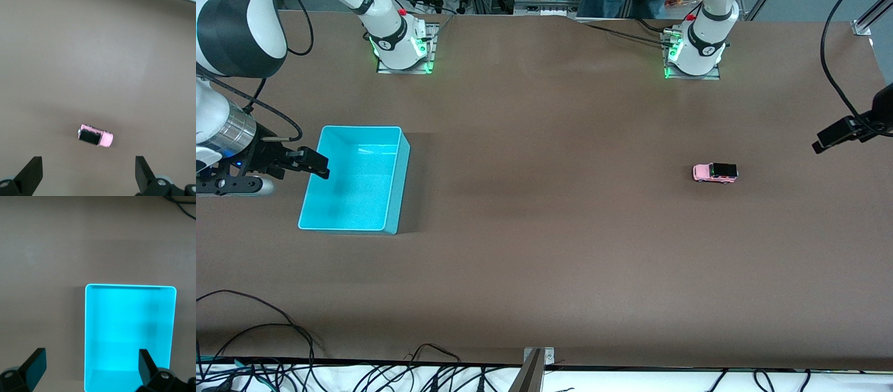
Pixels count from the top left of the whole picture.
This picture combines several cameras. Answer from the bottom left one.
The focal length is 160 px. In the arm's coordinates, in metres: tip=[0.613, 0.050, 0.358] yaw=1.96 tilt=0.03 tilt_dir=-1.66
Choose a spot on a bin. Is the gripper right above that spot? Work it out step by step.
Bin: at (129, 331)
Spot straight below the gripper: (102, 301)
Offset right in the image ≈ 0.091 m
Offset up in the image ≈ -0.102 m
Image right, in the arm's axes = (cos(yaw), sin(yaw)) = (cos(1.96), sin(1.96)) = (-0.379, 0.925)
Image up, in the arm's axes = (-sin(yaw), cos(yaw)) = (-0.925, -0.379)
Move = offset right × image right + offset up × image up = 0.091 × (-0.379, 0.925) + (-0.102) × (-0.925, -0.379) = (0.060, 0.123) m
Goal = tip + move = (0.613, 0.050) + (0.060, 0.123) = (0.673, 0.173) m
Distance to move = √(0.060² + 0.123²) = 0.137 m
Lined up (within 0.02 m)? 0.137 ≥ 0.02, so no
